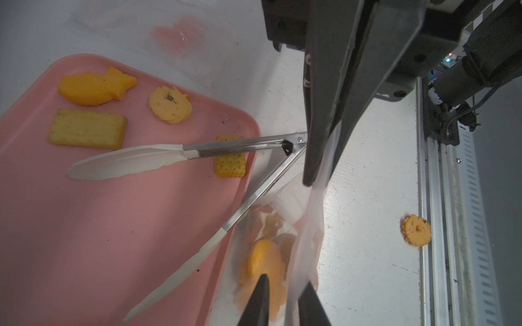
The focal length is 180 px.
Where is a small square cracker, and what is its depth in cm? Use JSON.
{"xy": [230, 168], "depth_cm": 20.6}
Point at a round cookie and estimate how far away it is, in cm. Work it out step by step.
Pixel: (169, 105)
Opposite edges: (160, 120), (179, 90)
Size in the image = √((179 − 160)² + (120 − 90)²) = 36 px
Actual size ≈ 4.1 cm
Depth = focal length × actual size ÷ size in the image = 180 × 4.1 ÷ 36 = 20.5 cm
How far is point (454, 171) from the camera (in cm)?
31.5
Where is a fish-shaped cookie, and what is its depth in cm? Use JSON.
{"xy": [95, 88], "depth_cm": 19.0}
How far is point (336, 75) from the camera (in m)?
0.08
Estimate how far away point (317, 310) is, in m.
0.07
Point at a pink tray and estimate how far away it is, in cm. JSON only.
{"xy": [112, 240], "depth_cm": 16.7}
